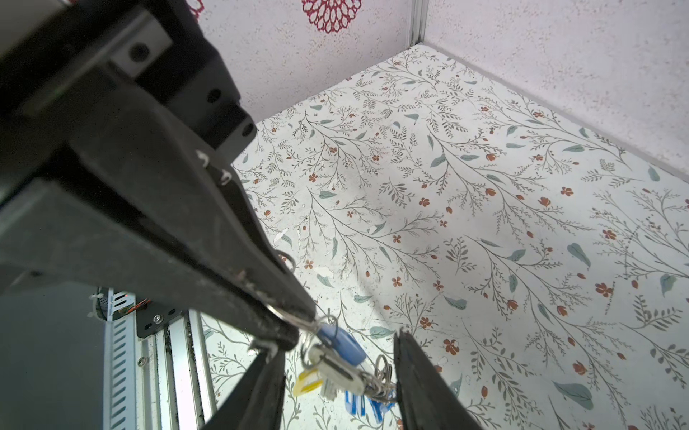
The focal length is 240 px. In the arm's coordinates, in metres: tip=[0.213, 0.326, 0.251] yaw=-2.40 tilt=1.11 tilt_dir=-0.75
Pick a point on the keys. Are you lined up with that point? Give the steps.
Keys: at (341, 344)
Spot straight below the gripper: (340, 347)
Offset right in the picture ≈ 0.000 m
Offset up in the picture ≈ 0.001 m
Picture right, in the arm's axes = (cos(yaw), sin(yaw)) = (cos(-2.40), sin(-2.40)) = (-0.737, -0.675)
Picture up, in the arm's axes = (-sin(yaw), cos(yaw)) = (0.675, -0.737)
Move = offset right × picture right + offset up × picture up = 0.000 × (-0.737, -0.675) + 0.001 × (0.675, -0.737) = (0.001, -0.001) m
New position = tip + move = (0.213, 0.326) + (0.001, -0.001) = (0.214, 0.325) m
Distance to move = √(0.001² + (-0.001)²) = 0.001 m
Lined up (within 0.02 m)? 0.001 < 0.02, so yes
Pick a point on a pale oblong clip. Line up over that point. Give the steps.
Pale oblong clip: at (336, 368)
Spot straight below the gripper: (340, 347)
Offset right in the picture ≈ -0.003 m
Offset up in the picture ≈ -0.006 m
Picture right, in the arm's axes = (cos(yaw), sin(yaw)) = (cos(-2.40), sin(-2.40)) = (-0.737, -0.675)
Picture up, in the arm's axes = (-sin(yaw), cos(yaw)) = (0.675, -0.737)
Move = offset right × picture right + offset up × picture up = -0.003 × (-0.737, -0.675) + (-0.006) × (0.675, -0.737) = (-0.002, 0.006) m
New position = tip + move = (0.213, 0.326) + (-0.002, 0.006) = (0.211, 0.332) m
Distance to move = √((-0.002)² + 0.006²) = 0.006 m
Lined up before the move (within 0.02 m)? 0.006 < 0.02, so yes
